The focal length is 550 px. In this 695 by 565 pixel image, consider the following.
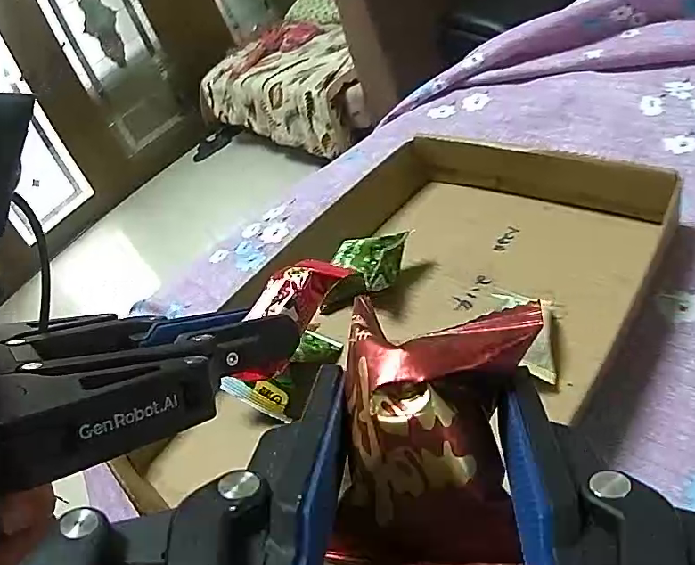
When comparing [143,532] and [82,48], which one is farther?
[82,48]

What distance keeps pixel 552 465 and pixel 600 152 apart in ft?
1.074

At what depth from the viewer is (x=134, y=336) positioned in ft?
0.691

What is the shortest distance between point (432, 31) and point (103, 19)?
2.106 meters

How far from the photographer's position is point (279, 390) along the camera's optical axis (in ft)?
0.917

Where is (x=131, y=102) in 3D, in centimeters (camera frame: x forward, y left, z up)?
(283.7, 125.4, 98.6)

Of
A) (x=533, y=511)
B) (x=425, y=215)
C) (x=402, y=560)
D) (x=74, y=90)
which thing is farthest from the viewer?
(x=74, y=90)

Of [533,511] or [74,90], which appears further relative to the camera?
[74,90]

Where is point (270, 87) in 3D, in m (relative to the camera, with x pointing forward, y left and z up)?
(2.046, 0.316, 0.751)

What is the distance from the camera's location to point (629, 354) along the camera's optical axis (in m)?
0.237

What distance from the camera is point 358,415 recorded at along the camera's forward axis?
106 millimetres

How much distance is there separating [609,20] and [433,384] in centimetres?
48.8

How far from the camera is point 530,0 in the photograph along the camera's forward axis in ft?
4.189

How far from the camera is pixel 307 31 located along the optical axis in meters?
2.284

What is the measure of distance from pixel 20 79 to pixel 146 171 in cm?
93.3

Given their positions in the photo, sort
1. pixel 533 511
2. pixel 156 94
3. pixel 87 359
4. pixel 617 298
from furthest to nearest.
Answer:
1. pixel 156 94
2. pixel 617 298
3. pixel 87 359
4. pixel 533 511

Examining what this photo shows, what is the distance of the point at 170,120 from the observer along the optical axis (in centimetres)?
301.1

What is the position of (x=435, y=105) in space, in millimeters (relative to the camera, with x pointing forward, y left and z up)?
(481, -79, 162)

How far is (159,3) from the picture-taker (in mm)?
2702

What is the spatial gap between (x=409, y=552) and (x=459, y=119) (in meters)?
0.407

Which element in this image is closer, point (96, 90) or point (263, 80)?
point (263, 80)

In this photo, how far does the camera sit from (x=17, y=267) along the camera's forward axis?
273.7 cm

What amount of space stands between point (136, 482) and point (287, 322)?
13.7 centimetres
